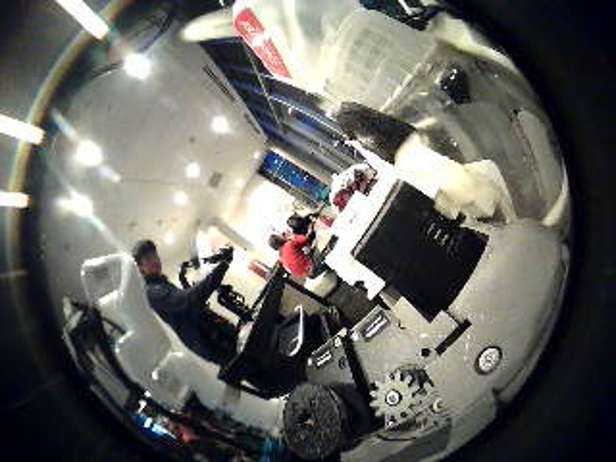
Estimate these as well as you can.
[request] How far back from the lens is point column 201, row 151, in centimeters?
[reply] About 313 centimeters.
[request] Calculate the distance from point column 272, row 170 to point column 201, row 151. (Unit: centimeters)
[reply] Around 412 centimeters, point to point.
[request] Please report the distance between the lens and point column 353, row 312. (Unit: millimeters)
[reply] Around 1236 millimeters.
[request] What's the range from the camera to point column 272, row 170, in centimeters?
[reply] Close to 701 centimeters.
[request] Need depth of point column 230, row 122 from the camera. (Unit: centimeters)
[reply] The camera is 343 centimeters from point column 230, row 122.
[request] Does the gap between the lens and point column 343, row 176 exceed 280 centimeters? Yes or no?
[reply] no
